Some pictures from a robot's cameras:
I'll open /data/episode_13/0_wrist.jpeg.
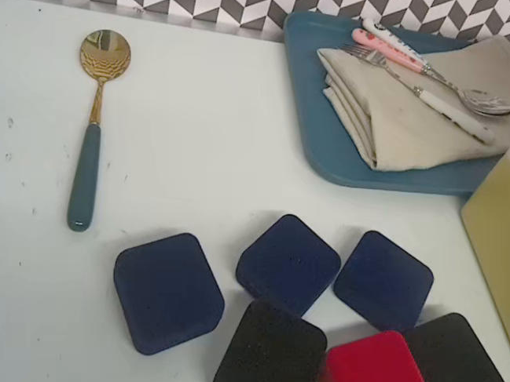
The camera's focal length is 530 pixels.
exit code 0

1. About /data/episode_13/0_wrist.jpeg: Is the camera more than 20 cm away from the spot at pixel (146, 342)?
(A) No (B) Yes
B
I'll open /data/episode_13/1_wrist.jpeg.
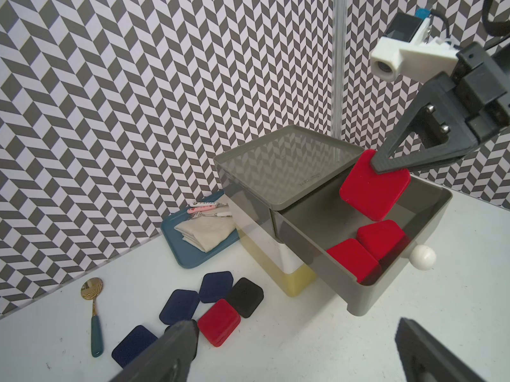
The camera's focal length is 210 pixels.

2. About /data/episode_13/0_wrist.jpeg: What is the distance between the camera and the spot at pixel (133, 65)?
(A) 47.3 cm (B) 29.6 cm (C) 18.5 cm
A
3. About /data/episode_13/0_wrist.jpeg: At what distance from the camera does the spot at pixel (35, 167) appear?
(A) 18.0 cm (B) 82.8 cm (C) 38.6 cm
C
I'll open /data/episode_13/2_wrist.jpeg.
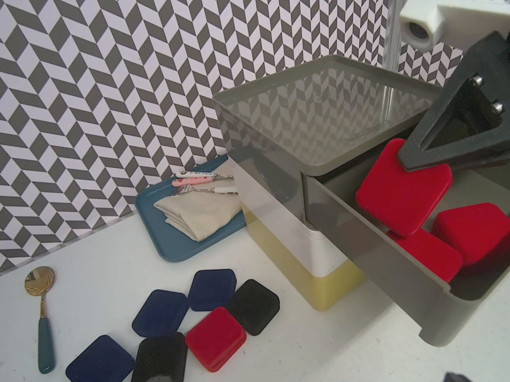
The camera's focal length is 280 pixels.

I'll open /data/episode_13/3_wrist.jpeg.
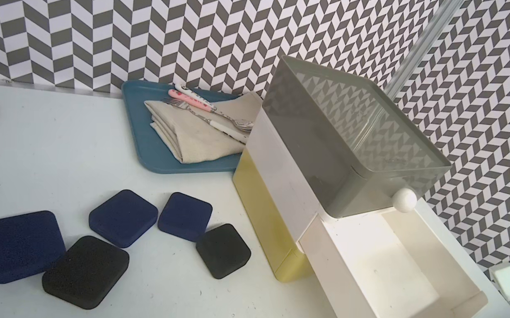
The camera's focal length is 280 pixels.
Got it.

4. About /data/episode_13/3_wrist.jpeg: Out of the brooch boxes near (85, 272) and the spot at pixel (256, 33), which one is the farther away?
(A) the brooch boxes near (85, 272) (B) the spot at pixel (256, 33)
B
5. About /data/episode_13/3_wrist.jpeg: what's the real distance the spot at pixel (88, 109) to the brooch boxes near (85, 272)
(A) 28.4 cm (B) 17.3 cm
A
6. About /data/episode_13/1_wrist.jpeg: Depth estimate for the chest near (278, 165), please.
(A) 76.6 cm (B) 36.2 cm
B
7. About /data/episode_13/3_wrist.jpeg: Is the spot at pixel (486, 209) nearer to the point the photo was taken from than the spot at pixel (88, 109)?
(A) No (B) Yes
A
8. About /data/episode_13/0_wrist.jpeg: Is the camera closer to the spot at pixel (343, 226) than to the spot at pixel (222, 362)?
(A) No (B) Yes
A
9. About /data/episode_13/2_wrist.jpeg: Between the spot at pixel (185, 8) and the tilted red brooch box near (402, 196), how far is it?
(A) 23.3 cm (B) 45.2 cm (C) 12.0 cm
B
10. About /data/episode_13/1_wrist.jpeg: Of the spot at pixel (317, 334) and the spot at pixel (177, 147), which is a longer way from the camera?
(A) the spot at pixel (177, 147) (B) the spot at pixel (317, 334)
A
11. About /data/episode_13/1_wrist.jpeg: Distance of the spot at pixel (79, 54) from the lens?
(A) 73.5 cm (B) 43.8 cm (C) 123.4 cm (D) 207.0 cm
B
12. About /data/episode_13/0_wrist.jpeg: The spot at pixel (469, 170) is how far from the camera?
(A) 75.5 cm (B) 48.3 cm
B
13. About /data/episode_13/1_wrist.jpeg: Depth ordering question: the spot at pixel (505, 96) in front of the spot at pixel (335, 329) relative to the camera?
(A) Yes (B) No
A
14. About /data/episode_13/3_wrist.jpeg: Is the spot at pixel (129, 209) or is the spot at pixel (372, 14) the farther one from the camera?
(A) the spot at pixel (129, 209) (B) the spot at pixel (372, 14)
B
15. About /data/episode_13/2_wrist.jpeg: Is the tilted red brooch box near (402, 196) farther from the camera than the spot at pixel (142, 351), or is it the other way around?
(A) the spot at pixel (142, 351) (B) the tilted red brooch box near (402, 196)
A
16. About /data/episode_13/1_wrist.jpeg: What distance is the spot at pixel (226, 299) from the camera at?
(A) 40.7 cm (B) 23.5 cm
A
